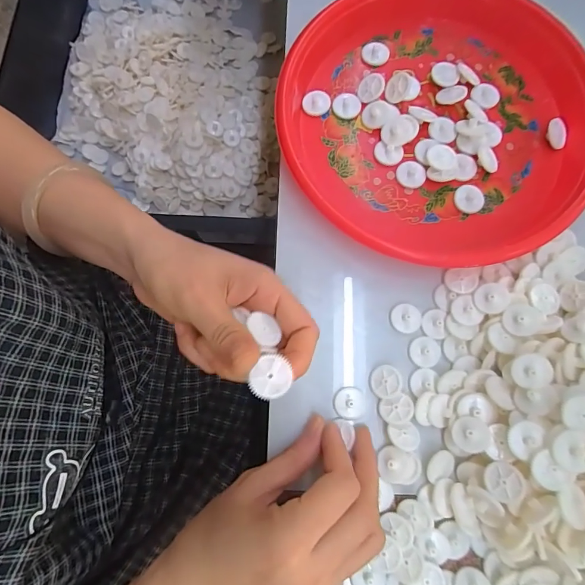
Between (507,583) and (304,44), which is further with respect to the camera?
(304,44)

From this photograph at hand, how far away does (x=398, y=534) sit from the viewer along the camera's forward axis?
0.764 feet

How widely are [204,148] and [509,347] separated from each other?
15.50 inches

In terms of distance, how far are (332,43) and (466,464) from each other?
12.93 inches

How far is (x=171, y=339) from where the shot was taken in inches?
13.91

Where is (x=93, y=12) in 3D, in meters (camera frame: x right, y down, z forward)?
(-0.300, -0.422, 0.570)

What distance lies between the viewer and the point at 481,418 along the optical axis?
0.23m

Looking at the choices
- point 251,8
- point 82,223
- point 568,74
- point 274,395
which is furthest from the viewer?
point 251,8

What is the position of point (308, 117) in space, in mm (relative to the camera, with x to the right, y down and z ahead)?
(13, -140, 302)

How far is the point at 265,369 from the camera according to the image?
186mm

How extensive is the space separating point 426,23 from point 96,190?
295 mm

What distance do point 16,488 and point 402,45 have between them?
0.40m

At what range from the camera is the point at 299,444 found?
0.774ft

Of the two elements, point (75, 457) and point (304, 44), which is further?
point (304, 44)

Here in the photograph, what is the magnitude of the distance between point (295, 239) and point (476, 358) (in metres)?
0.15

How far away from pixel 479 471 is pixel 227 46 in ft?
1.99

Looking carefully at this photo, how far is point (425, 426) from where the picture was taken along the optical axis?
249mm

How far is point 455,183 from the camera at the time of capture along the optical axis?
11.11 inches

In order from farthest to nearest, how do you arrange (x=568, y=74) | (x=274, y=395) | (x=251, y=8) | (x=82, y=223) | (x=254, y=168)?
(x=251, y=8) > (x=254, y=168) > (x=568, y=74) > (x=82, y=223) > (x=274, y=395)

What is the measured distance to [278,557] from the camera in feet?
0.59

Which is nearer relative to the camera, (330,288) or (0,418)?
(0,418)

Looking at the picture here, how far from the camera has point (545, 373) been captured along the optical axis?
227 mm

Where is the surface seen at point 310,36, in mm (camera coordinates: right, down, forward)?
(14, -198, 292)
